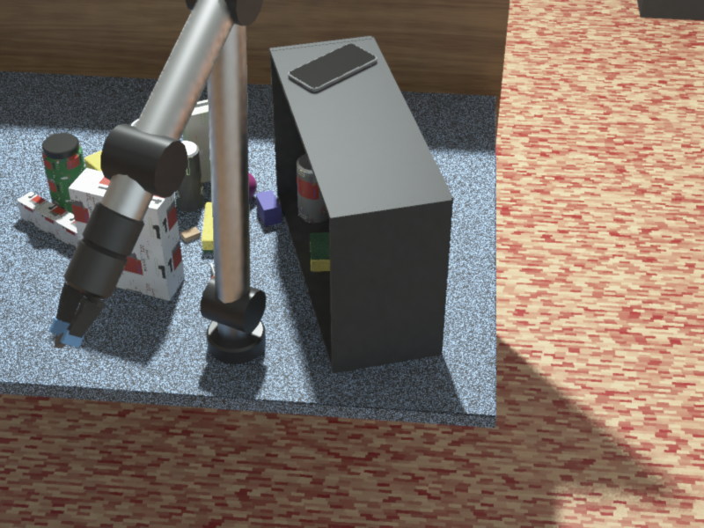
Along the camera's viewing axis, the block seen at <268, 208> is 2.20m out.
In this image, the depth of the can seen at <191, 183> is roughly 2.20m.
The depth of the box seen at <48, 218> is 2.17m.
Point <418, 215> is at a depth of 1.75m.
